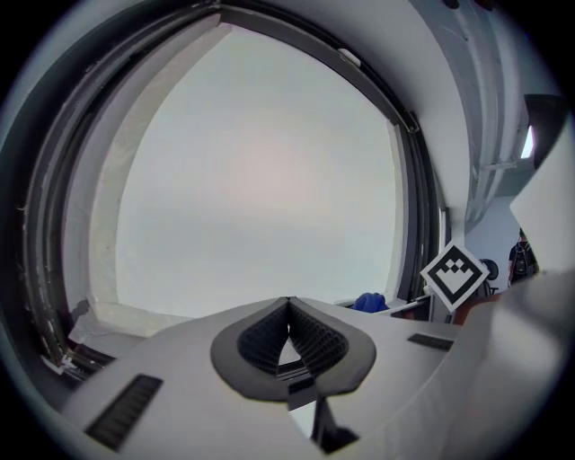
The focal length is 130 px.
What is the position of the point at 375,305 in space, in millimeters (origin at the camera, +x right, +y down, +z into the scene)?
(146, 124, 186)

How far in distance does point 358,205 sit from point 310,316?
30.2 cm

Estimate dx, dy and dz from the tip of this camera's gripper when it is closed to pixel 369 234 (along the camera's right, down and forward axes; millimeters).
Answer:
(203, -42, 210)

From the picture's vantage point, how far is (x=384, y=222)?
35.2 cm

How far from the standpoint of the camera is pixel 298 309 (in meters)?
0.088

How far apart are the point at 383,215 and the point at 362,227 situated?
0.357 ft

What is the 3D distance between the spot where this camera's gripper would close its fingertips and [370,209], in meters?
0.317

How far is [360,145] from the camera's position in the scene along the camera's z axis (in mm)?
317

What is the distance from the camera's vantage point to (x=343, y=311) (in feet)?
0.255

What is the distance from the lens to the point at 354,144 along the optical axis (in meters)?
0.307

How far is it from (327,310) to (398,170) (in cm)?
60.1

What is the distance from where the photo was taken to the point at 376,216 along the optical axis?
33.4 cm

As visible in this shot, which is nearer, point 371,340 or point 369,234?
point 371,340

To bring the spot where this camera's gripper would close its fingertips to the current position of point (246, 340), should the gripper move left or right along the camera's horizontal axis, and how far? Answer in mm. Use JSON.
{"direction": "left", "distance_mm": 29}

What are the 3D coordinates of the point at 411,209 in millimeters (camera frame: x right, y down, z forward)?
(455, -77, 394)

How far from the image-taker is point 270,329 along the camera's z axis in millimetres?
78

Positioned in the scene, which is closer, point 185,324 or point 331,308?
point 185,324

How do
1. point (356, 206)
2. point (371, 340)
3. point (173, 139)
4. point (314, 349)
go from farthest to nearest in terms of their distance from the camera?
point (356, 206) > point (173, 139) > point (314, 349) > point (371, 340)

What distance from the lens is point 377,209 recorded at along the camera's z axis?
1.101ft

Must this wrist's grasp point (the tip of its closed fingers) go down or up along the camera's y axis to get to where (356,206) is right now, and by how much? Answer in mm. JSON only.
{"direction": "up", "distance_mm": 112}

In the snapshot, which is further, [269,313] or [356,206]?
[356,206]

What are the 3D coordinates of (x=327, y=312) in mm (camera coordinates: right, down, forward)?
(25, 53, 78)

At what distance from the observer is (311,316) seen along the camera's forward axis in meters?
0.075

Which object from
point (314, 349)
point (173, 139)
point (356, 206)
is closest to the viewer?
point (314, 349)

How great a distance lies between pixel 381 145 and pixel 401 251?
1.237 ft

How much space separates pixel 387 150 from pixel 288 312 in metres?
0.586

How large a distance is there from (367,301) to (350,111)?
495 millimetres
